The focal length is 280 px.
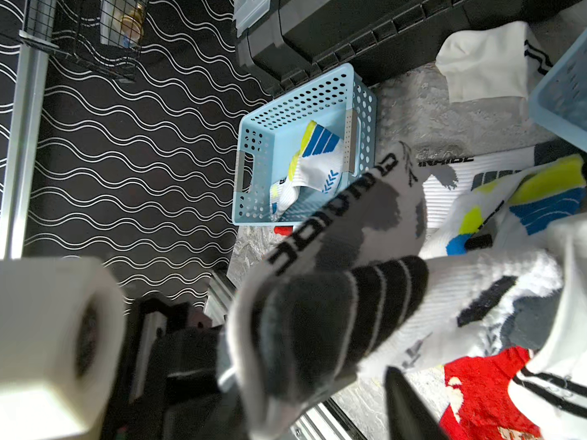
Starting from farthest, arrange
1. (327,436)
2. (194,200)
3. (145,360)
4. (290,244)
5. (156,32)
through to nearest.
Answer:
(194,200) → (156,32) → (327,436) → (145,360) → (290,244)

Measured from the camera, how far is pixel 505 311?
5.74 inches

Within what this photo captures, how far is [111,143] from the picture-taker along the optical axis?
0.58 metres

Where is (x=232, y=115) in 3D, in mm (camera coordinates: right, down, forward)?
(-143, -235, 699)

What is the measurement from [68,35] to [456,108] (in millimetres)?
607

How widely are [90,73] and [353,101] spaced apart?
0.47 meters

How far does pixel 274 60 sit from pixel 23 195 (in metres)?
0.46

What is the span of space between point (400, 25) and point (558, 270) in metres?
0.28

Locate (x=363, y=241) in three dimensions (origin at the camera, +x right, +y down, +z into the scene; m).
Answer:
(0.029, 0.008, 0.110)

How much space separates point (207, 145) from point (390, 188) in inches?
24.78

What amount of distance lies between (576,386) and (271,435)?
0.20m

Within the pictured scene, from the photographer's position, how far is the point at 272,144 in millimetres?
629

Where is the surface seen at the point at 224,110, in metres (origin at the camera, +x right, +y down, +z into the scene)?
(-0.158, -0.240, 0.683)

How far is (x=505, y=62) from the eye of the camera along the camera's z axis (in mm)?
284

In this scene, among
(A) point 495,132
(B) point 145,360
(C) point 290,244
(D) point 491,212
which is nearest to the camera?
(C) point 290,244

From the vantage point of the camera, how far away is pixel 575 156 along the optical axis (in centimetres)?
20.4

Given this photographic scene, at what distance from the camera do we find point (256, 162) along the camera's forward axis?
60.9 cm

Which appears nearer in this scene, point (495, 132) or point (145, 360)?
point (145, 360)

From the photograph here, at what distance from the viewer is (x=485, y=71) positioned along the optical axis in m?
0.31

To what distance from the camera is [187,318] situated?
132mm

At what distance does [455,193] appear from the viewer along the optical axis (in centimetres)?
32.3

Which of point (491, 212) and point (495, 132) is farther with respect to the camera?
point (495, 132)

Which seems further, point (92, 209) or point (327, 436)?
point (92, 209)
